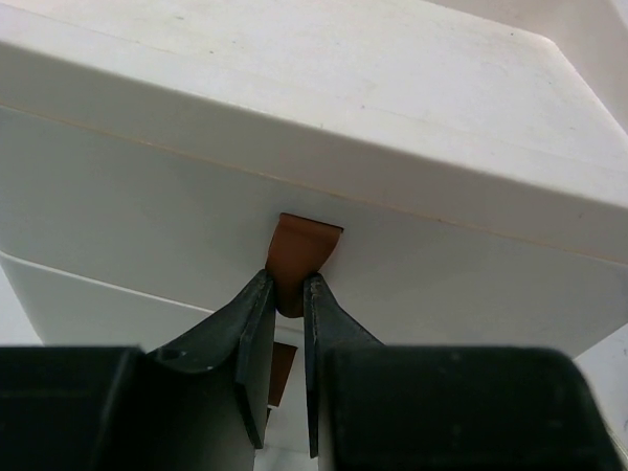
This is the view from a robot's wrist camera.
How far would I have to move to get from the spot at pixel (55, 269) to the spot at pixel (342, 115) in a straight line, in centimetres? 13.2
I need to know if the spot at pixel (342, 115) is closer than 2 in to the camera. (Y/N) N
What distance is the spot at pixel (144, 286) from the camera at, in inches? 6.4
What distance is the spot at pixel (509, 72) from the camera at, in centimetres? 18.6
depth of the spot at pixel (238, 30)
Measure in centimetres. 15.6
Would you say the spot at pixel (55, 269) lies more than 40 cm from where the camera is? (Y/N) N
